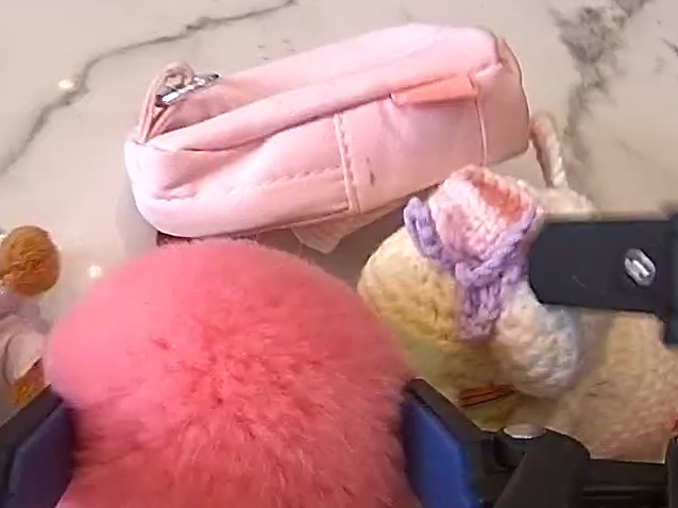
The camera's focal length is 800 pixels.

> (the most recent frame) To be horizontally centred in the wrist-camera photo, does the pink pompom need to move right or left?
Right
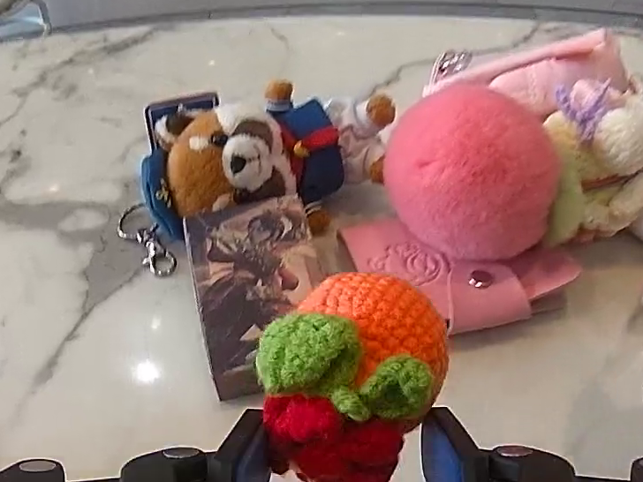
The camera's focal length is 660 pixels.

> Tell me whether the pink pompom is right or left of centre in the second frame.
Right
